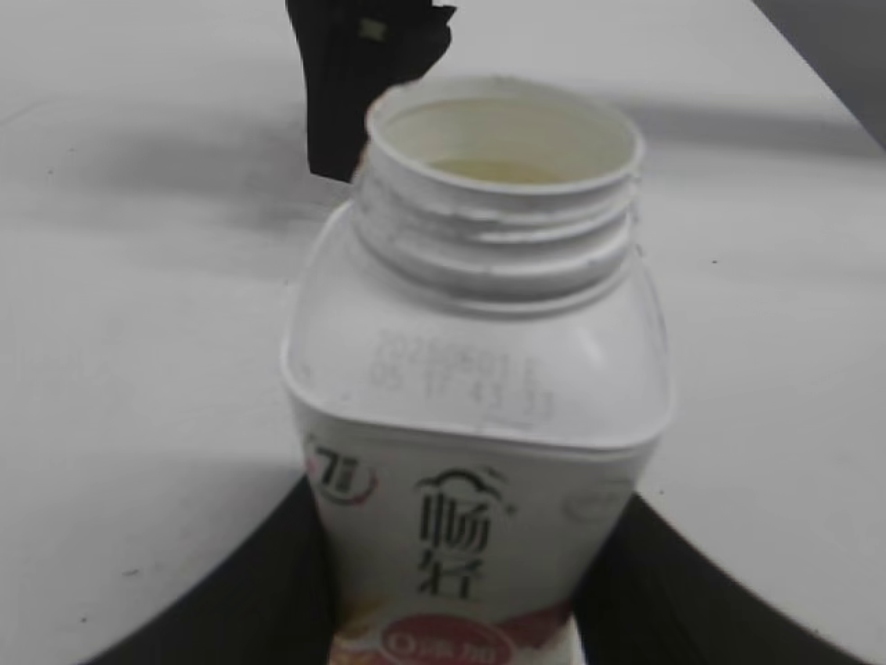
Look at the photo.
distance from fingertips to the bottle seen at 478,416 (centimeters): 4.4
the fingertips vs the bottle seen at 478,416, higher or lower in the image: lower
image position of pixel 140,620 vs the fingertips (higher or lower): lower
